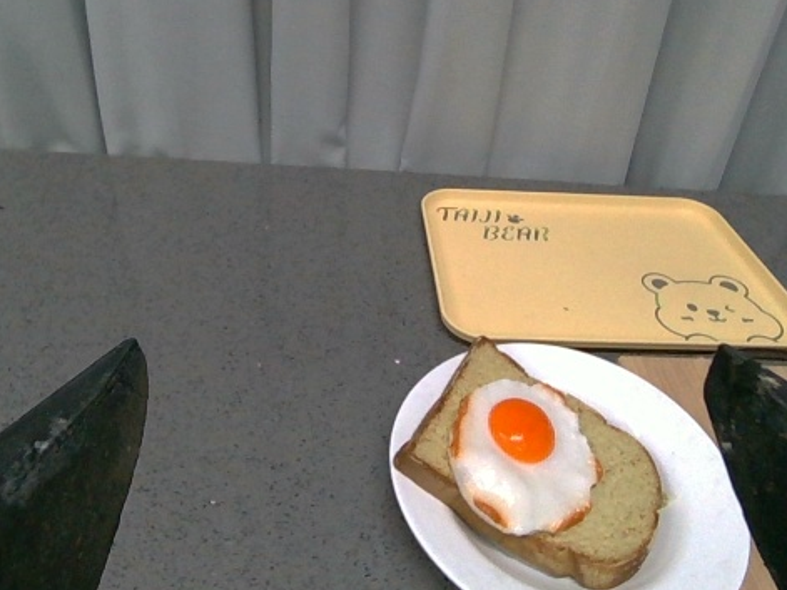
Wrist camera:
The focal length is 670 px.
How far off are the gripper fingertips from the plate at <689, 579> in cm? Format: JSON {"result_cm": 32.8}
